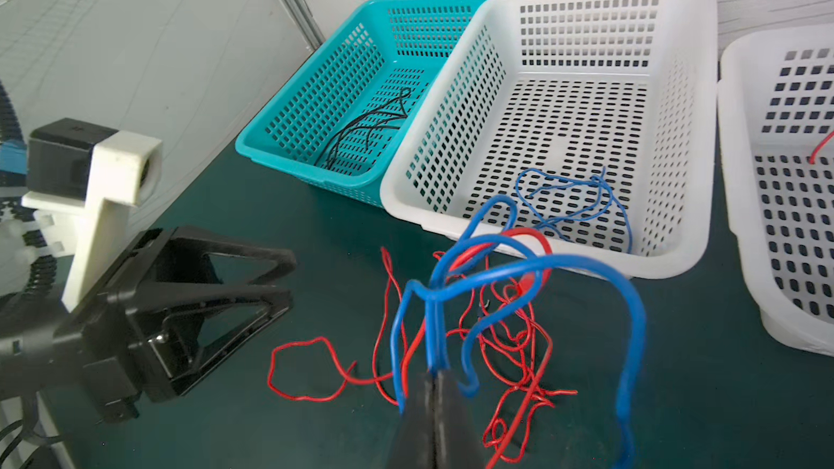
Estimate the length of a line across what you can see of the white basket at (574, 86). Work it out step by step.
Physical span: about 26.2 cm
Edges: (417, 114), (713, 135)
Apparent span = sqrt((713 - 417)^2 + (135 - 114)^2) = 297 px
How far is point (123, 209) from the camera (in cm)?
19.5
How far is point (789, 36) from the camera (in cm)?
30.6
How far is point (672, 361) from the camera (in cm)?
28.7
